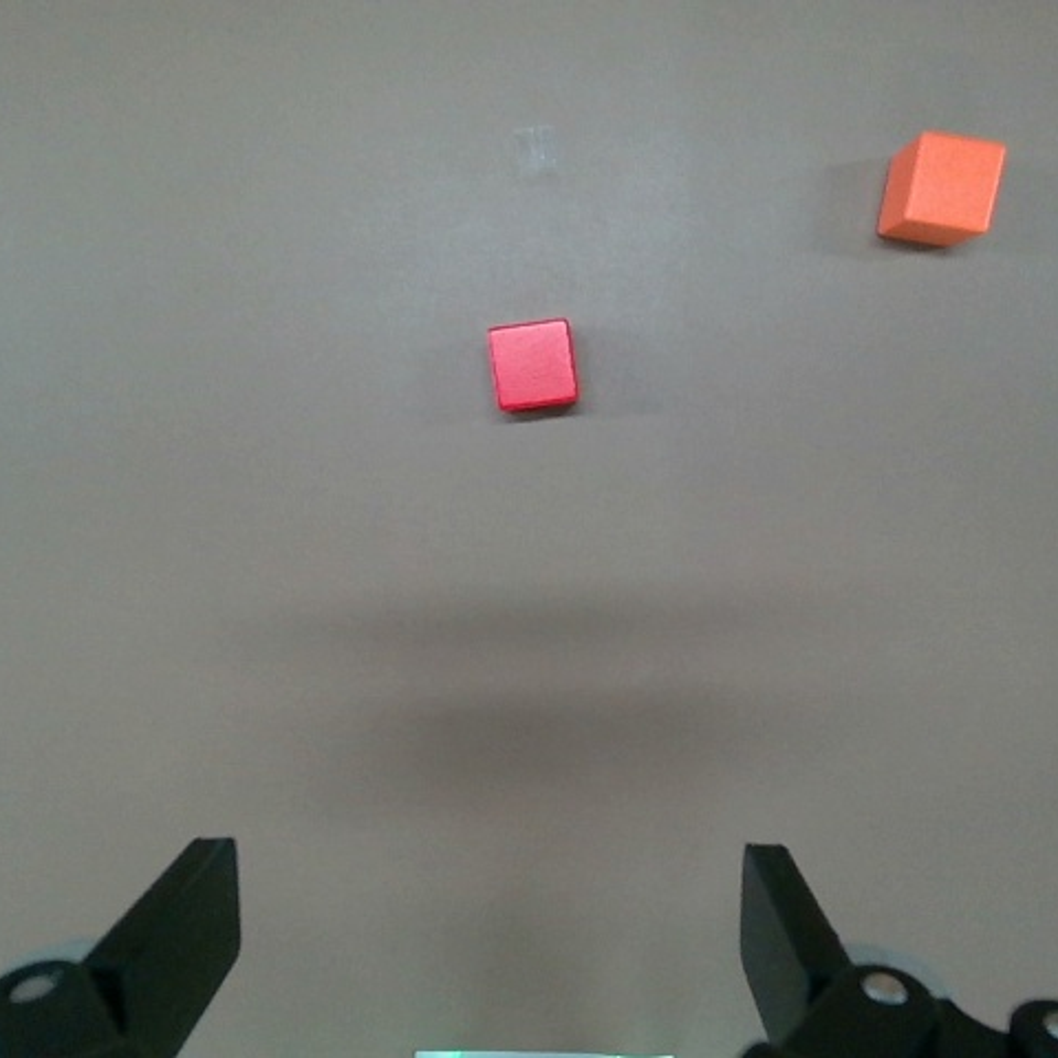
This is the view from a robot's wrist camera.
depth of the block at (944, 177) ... 49.0 centimetres
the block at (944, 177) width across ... 6.1 centimetres
